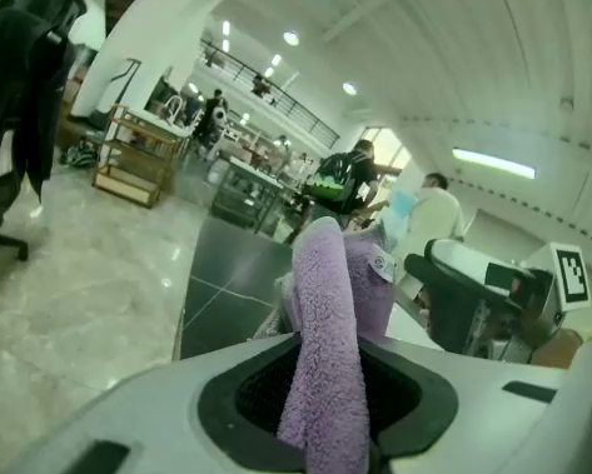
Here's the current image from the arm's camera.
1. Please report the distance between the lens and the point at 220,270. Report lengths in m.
0.280 m
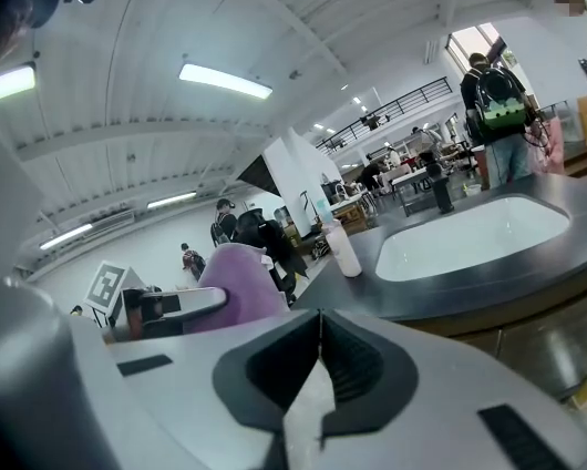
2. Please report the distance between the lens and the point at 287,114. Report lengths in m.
2.822 m
